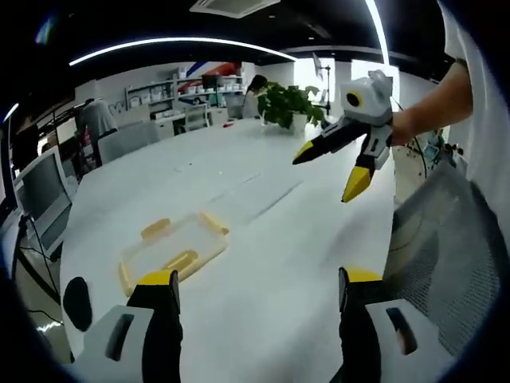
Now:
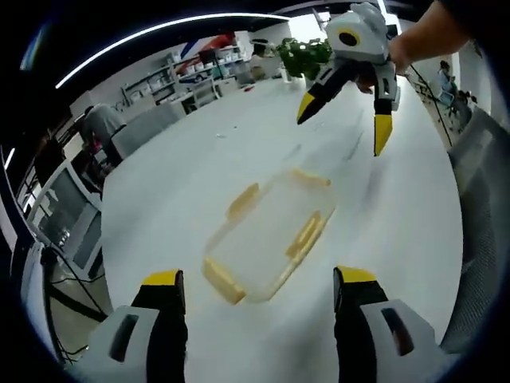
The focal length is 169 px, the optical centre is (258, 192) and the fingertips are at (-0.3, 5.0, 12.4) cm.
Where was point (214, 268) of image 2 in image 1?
[123, 270]
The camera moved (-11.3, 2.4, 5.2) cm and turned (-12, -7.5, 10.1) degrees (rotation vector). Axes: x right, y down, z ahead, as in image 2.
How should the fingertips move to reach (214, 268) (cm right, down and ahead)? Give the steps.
Match in image 1: (123, 270)
Lens distortion: too large to triangulate
Depth: about 18.1 cm
Right of the camera: about -5.2 cm
Down from the camera: about 8.9 cm
From the fingertips = (right, down, depth) - fingertips = (-5.2, 8.9, 18.1) - (-0.3, 5.0, 12.4) = (-4.9, 3.9, 5.7) cm
If I closed now, would that point be between the fingertips? no
